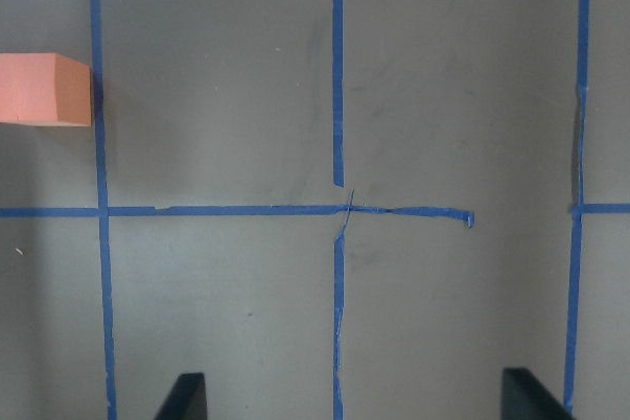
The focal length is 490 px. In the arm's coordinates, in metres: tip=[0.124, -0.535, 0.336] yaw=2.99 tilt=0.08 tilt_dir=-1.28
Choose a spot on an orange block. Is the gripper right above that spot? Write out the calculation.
Orange block: pixel (42, 88)
Going straight down, the gripper lands at: (341, 253)
Error right in the picture ~ -0.265 m
Error up in the picture ~ 0.163 m
Picture right, in the arm's axes = (cos(yaw), sin(yaw)) = (cos(2.99), sin(2.99)) = (-0.989, 0.151)
Picture up, in the arm's axes = (-sin(yaw), cos(yaw)) = (-0.151, -0.989)
Move = error right * picture right + error up * picture up = -0.265 * (-0.989, 0.151) + 0.163 * (-0.151, -0.989) = (0.237, -0.201) m
Target = tip + move = (0.124, -0.535) + (0.237, -0.201) = (0.361, -0.736) m
Length of the move = sqrt(0.237**2 + (-0.201)**2) = 0.311 m
Lined up (within 0.02 m)? 0.311 >= 0.02, so no
